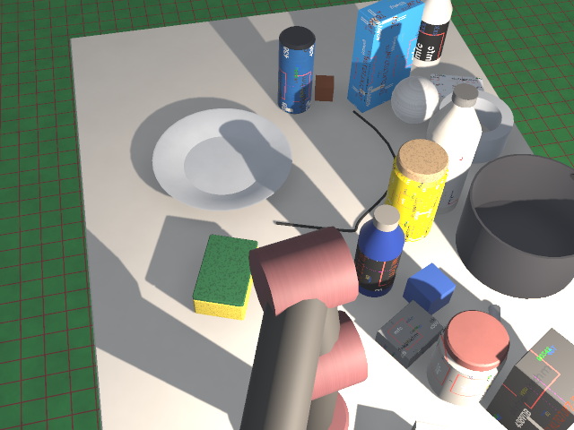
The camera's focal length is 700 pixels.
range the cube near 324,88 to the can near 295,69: 8.9 cm
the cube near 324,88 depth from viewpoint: 110.0 cm
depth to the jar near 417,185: 85.8 cm
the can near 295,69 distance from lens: 102.5 cm
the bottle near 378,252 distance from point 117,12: 198.7 cm
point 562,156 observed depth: 213.2 cm
